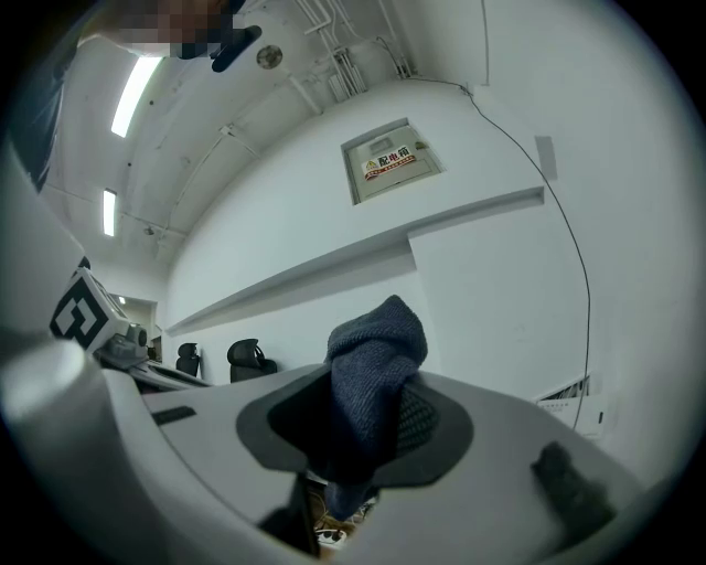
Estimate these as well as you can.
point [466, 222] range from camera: 0.583 metres
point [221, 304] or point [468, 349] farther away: point [221, 304]
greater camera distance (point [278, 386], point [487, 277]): point [487, 277]
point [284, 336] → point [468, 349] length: 0.997 metres
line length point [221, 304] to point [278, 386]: 1.643 metres
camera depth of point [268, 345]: 1.039 metres
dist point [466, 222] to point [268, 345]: 1.337 metres
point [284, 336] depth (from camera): 0.994 metres
